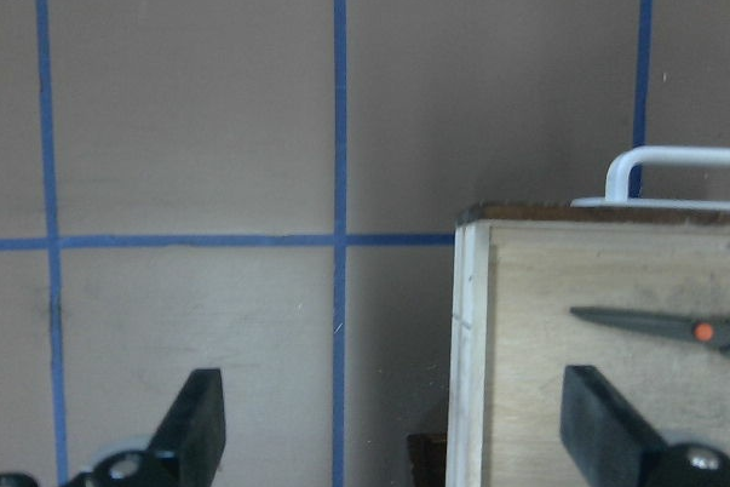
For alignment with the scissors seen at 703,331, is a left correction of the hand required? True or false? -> False.
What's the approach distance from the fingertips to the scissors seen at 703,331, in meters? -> Around 0.182 m forward.
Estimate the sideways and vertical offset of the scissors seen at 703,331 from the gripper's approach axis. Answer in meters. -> The gripper should go 0.199 m right and 0.057 m down.
